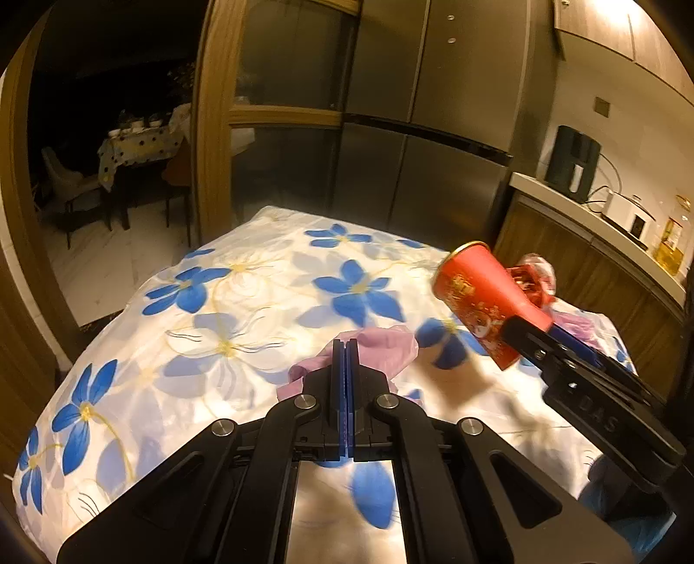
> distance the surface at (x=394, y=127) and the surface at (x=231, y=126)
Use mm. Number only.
587
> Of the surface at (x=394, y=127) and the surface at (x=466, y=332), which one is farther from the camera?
surface at (x=394, y=127)
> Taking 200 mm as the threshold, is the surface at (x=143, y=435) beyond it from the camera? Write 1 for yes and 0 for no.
0
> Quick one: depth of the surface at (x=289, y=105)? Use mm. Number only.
929
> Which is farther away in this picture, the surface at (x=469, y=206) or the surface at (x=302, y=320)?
surface at (x=469, y=206)
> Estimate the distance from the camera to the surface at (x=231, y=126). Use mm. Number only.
774
